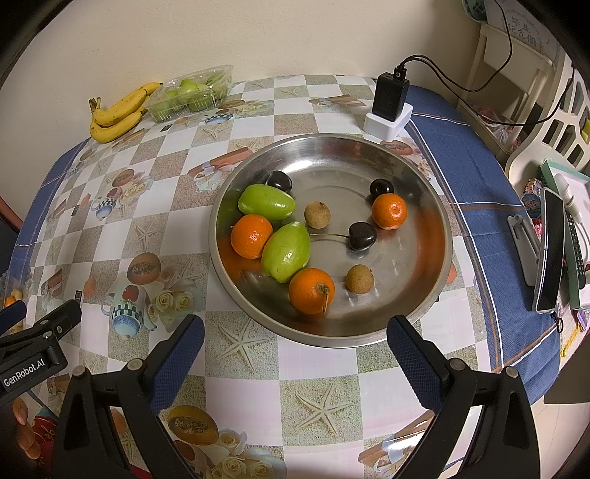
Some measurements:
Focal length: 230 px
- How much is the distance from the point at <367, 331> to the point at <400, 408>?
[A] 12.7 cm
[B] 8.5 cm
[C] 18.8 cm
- B
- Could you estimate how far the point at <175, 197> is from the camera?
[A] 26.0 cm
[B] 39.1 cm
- A
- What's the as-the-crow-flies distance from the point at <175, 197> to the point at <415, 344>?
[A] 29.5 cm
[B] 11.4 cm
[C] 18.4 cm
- A
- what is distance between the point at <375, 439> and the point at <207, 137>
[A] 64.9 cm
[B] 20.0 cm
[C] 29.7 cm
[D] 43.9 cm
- D
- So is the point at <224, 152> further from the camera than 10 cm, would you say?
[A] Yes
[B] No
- A
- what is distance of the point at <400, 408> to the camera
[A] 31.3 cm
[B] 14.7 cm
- B
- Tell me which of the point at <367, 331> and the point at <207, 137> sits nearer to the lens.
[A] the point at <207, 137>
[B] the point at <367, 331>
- B
